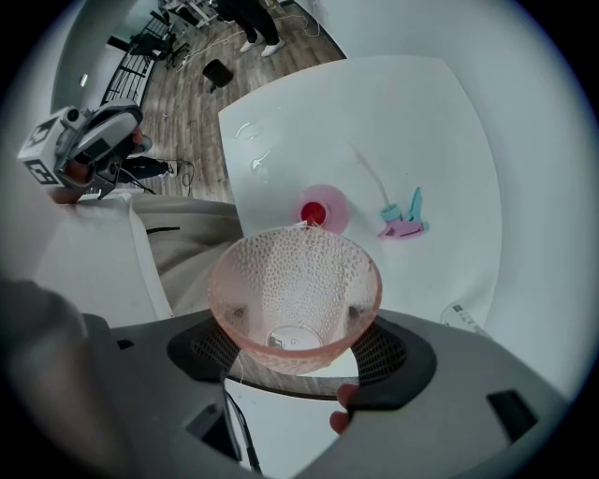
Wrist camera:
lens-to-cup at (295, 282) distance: 0.100 m
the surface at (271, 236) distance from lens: 0.091 m
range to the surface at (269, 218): 0.283 m
